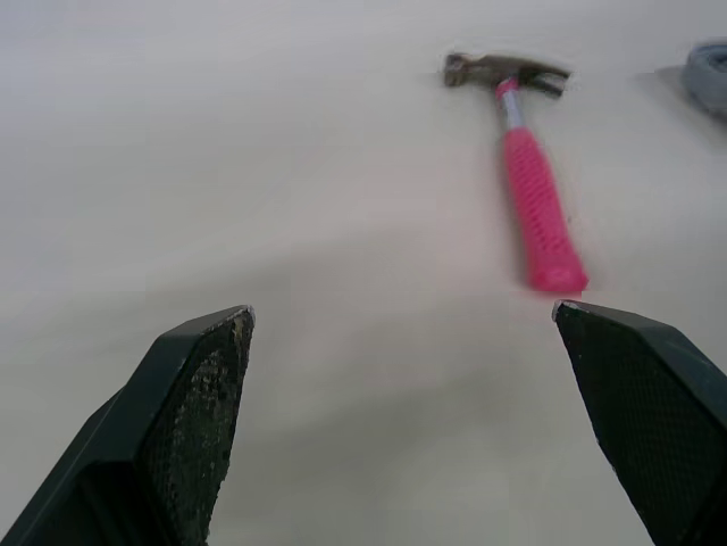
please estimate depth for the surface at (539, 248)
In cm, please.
17.5 centimetres

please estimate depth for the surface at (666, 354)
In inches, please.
2.7 inches

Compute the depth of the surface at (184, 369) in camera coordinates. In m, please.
0.066 metres

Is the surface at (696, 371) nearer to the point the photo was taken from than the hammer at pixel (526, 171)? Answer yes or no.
yes

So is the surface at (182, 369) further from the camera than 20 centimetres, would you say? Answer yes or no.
no

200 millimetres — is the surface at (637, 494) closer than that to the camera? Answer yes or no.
yes

